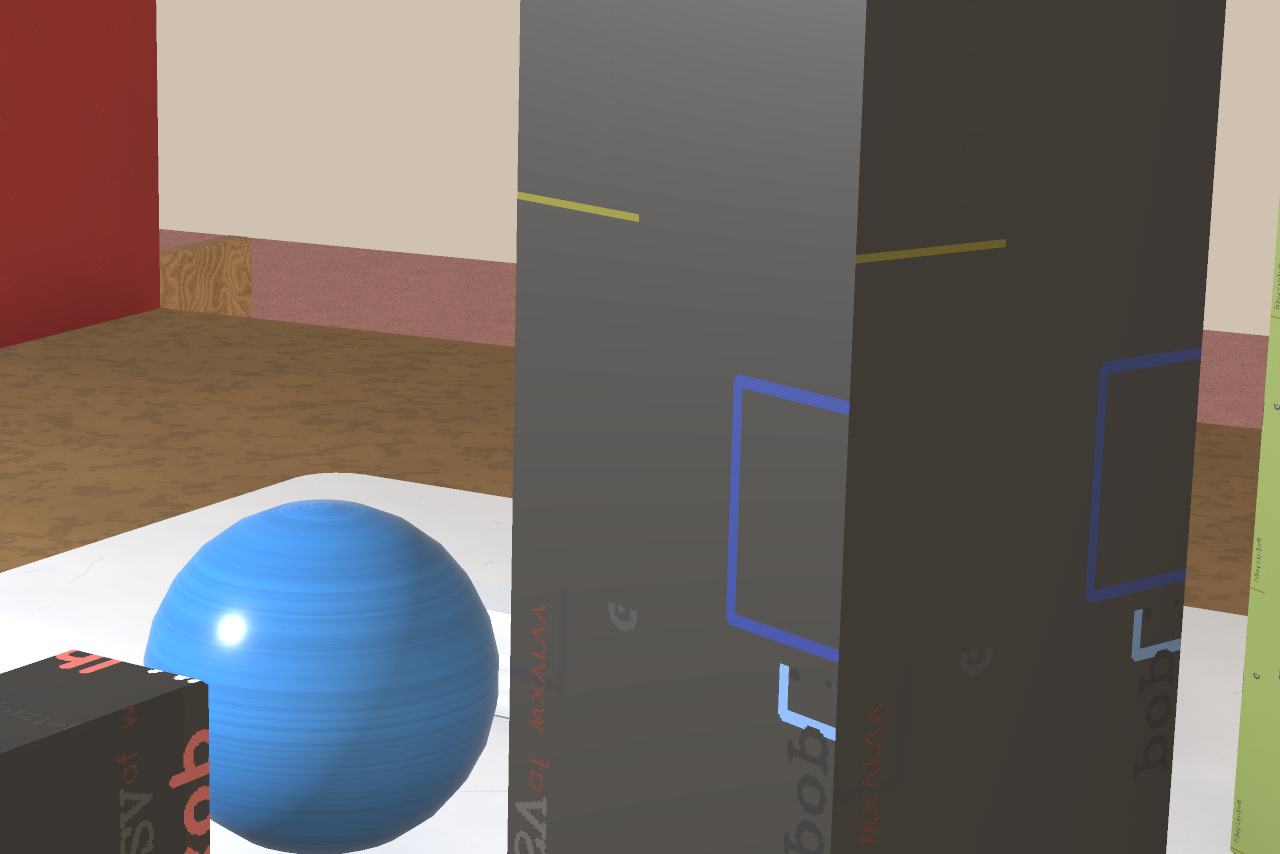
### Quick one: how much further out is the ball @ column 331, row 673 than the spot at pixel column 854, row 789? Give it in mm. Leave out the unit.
160

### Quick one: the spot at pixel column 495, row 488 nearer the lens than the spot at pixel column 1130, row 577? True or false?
false

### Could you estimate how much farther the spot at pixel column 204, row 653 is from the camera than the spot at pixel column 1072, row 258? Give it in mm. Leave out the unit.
157

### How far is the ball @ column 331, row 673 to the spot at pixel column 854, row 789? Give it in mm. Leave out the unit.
181

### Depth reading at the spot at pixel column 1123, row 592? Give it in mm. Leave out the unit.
370

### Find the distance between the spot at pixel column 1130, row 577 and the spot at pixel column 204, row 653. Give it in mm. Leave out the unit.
204

